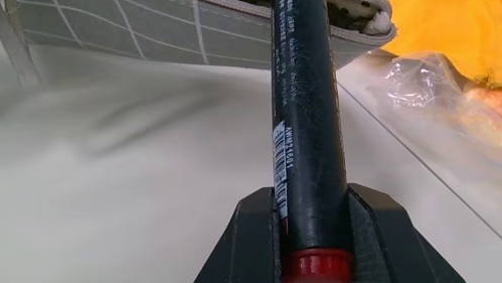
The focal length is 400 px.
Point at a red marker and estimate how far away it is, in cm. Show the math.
Position in the image: (307, 135)
Opposite edges: (273, 116), (338, 111)
Span in pixels = √((338 − 273)² + (116 − 111)²) = 65 px
Actual span ≈ 1.7 cm
Depth = focal length × actual span ÷ span in pixels = 400 × 1.7 ÷ 65 = 10.5 cm
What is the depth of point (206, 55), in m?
0.207
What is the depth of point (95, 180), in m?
0.197
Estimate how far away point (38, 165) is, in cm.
19.5
